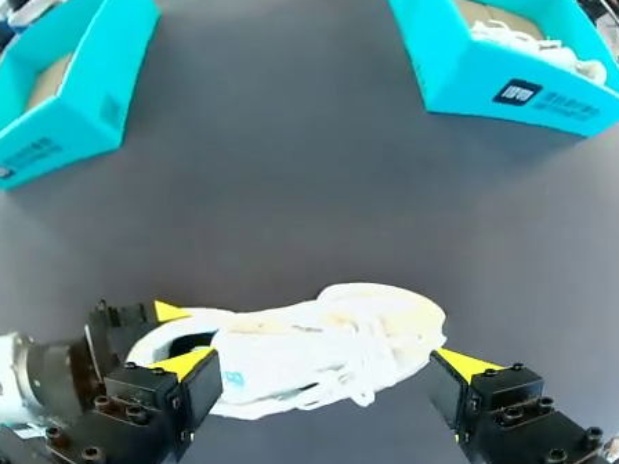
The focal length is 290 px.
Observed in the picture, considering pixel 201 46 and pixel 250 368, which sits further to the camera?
pixel 201 46

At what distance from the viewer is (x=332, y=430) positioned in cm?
27.3

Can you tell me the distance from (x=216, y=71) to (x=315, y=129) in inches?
6.77

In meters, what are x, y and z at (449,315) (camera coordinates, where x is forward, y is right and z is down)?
(0.290, 0.157, 0.093)

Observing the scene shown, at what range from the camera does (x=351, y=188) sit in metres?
0.314

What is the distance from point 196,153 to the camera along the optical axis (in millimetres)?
324

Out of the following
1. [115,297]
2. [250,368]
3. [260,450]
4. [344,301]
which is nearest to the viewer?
[250,368]

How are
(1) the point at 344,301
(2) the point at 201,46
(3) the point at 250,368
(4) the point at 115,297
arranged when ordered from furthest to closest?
(2) the point at 201,46 → (4) the point at 115,297 → (1) the point at 344,301 → (3) the point at 250,368

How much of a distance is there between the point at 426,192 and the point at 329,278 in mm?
147

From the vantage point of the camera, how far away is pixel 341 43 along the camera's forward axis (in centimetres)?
34.7

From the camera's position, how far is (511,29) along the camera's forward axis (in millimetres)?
248

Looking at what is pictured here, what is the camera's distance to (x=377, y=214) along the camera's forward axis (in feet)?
1.013

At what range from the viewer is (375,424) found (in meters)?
0.272

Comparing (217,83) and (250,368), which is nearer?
(250,368)

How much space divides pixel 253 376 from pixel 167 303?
0.158m

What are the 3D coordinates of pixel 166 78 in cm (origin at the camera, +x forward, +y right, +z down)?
(34.6, -21.1, -22.6)

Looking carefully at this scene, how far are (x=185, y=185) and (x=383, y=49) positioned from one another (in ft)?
1.055

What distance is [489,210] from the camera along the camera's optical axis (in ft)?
1.008

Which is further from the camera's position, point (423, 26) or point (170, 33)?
point (170, 33)

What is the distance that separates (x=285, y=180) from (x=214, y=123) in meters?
0.120

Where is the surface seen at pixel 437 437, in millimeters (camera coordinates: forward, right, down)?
(266, 154, 251)

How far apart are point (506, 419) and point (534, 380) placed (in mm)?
17

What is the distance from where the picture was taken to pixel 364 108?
12.96 inches
